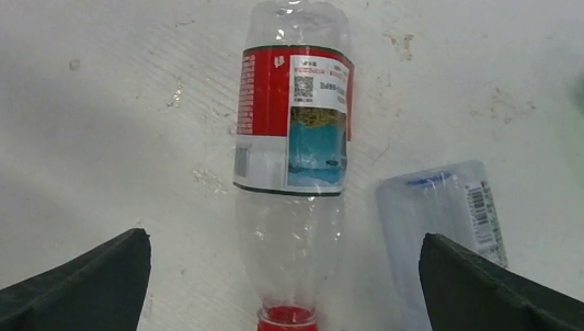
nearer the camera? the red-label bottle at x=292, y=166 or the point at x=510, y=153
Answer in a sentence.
Out of the red-label bottle at x=292, y=166 and the point at x=510, y=153, closest to the camera is the red-label bottle at x=292, y=166.
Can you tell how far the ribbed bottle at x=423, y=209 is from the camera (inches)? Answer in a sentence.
In this image, the depth of the ribbed bottle at x=423, y=209 is roughly 9.3 inches.
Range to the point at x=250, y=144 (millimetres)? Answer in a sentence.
Seen from the camera, the point at x=250, y=144 lies at a depth of 220 millimetres.
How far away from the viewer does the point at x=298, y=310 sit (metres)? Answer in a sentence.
The distance from the camera to the point at x=298, y=310 is 0.249 metres.
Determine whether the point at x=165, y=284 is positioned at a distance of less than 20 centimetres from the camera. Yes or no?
No
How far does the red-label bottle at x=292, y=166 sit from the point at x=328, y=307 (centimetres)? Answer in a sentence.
The red-label bottle at x=292, y=166 lies at a distance from the point at x=328, y=307 of about 9.7 centimetres.
